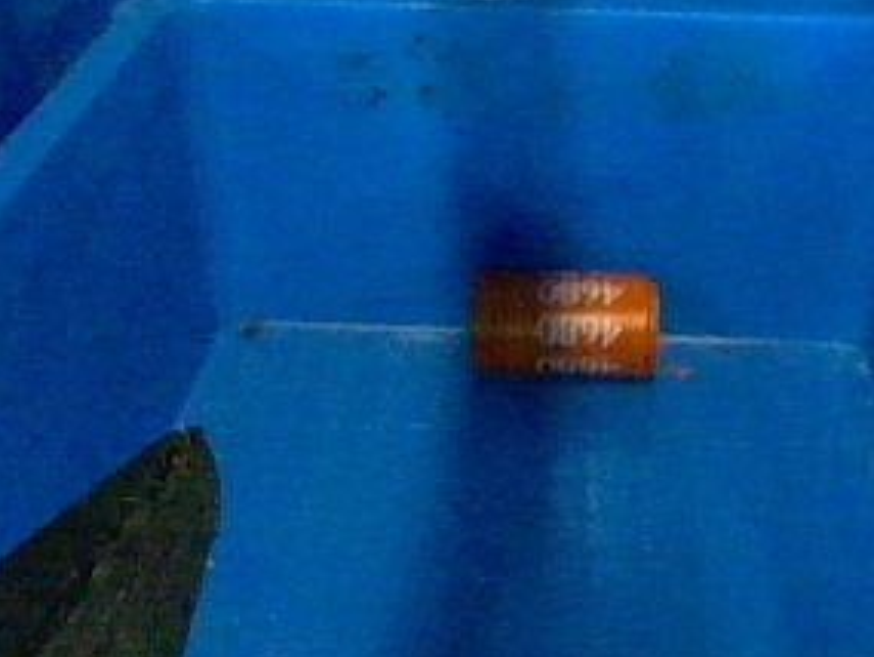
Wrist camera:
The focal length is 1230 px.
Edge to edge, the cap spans 0.044 metres.
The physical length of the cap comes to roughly 0.079 metres.
